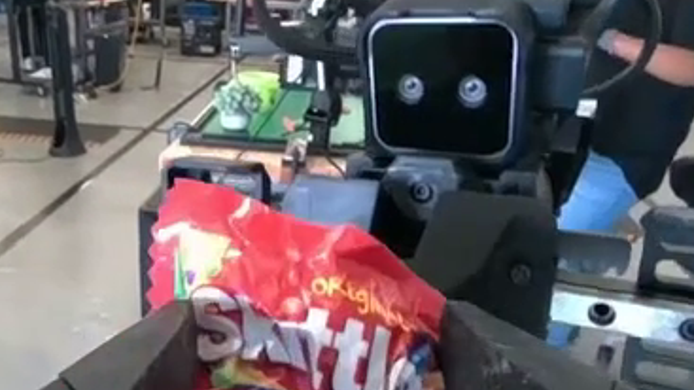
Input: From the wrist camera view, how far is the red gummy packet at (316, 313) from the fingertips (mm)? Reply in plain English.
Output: The red gummy packet at (316, 313) lies roughly 10 millimetres from the fingertips.
